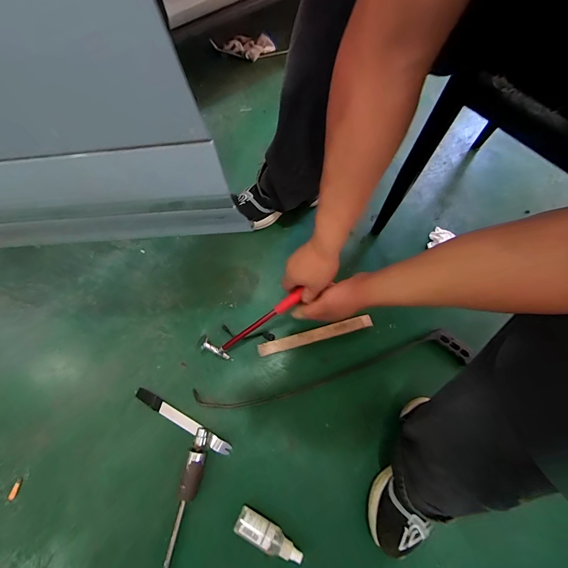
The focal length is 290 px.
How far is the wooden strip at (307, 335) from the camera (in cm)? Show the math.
Edge pixels: (257, 352), (371, 319)
Actual size: about 28.9 cm
Size in the image = sqrt((371 - 257)^2 + (352 - 319)^2) = 119 px
Depth = focal length * actual size / size in the image = 290 * 28.9 / 119 = 70.4 cm
